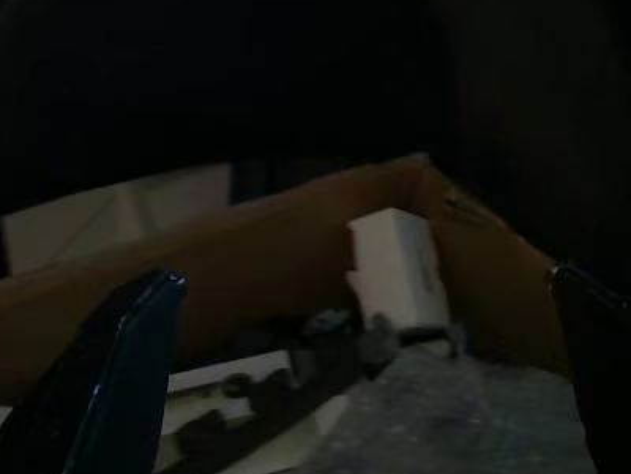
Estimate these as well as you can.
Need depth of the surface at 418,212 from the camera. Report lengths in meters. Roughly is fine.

Roughly 0.58 m from the viewpoint.

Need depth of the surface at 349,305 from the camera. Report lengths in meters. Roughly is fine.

Roughly 0.59 m from the viewpoint.

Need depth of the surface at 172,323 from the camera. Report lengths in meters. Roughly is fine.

Roughly 0.10 m from the viewpoint.

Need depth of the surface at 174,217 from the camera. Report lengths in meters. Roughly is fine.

Roughly 0.76 m from the viewpoint.

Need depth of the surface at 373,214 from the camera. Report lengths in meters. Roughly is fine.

Roughly 0.57 m from the viewpoint.

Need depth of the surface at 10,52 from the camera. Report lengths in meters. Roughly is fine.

Roughly 0.44 m from the viewpoint.

